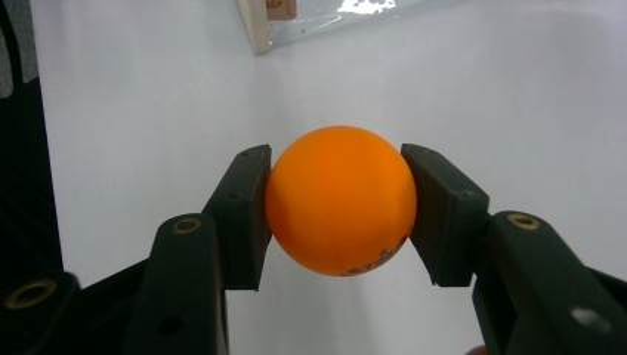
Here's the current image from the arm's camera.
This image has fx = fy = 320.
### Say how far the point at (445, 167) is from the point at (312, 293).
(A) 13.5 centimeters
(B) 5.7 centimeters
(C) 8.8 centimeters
(A)

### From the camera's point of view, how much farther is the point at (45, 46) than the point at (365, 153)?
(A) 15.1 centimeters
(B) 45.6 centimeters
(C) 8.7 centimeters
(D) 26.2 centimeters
(A)

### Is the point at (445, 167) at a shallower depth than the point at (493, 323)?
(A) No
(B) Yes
(A)

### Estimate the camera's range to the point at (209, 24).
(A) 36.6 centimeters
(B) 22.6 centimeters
(B)

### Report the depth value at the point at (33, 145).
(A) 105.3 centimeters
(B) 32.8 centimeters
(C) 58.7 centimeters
(B)

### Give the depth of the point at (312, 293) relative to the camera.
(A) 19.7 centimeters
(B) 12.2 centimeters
(A)

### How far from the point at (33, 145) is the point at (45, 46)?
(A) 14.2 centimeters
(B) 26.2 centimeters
(A)

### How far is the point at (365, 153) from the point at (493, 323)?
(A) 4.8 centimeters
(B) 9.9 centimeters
(A)

